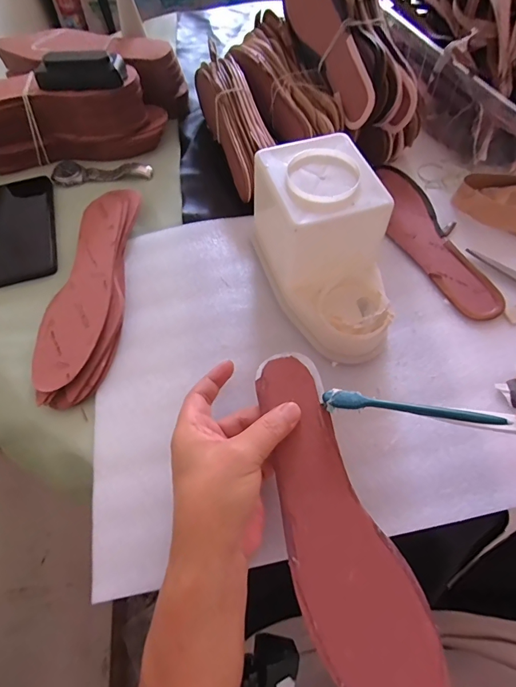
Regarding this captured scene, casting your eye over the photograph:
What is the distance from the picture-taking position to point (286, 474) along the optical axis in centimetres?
29.6

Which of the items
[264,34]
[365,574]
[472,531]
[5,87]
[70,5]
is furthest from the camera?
[70,5]

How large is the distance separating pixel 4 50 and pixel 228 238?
43.6 cm

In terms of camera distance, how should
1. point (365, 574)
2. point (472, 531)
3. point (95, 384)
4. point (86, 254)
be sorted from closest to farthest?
point (365, 574), point (472, 531), point (95, 384), point (86, 254)

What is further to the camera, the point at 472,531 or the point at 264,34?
the point at 264,34

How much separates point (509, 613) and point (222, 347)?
1.382 ft

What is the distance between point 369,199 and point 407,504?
10.16 inches

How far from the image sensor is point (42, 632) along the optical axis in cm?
56.8

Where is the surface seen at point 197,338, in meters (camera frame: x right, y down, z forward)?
(-0.062, -0.005, 0.406)

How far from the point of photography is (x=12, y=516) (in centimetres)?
55.5

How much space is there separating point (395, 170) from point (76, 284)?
1.366 ft

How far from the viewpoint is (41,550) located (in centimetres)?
60.8

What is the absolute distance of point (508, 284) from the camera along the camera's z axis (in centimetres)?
43.0

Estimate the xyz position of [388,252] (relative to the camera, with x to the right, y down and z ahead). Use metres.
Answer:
(0.149, -0.103, 0.456)

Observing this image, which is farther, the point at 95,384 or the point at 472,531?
the point at 95,384

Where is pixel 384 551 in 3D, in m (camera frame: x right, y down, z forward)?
(0.085, 0.139, 0.268)

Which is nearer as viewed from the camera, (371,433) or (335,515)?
(335,515)

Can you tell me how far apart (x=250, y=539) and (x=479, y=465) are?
0.685ft

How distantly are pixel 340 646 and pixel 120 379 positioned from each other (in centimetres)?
28.6

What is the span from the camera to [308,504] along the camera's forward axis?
28.4 centimetres

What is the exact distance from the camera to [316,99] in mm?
498

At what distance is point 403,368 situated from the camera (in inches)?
15.27

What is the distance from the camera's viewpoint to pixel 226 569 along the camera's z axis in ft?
0.841
